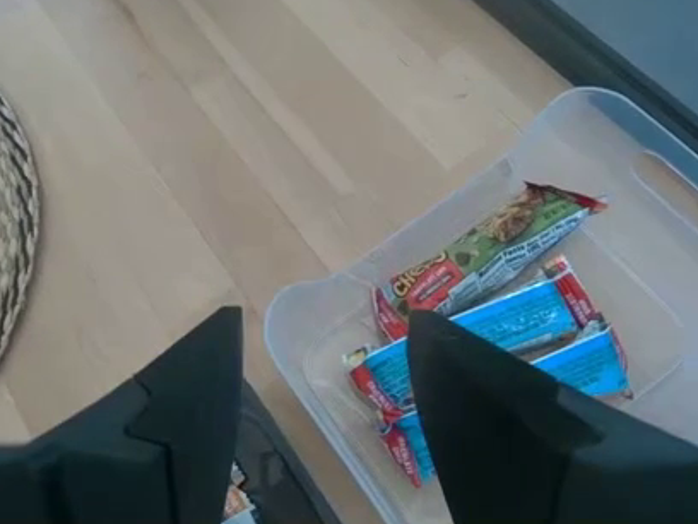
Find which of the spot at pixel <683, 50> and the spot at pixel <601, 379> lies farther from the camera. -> The farther one is the spot at pixel <683, 50>.
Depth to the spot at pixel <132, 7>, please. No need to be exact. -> 39 centimetres or so.
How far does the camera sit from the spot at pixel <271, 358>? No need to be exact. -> 30 centimetres from the camera.
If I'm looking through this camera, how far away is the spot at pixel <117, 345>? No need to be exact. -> Approximately 30 centimetres.
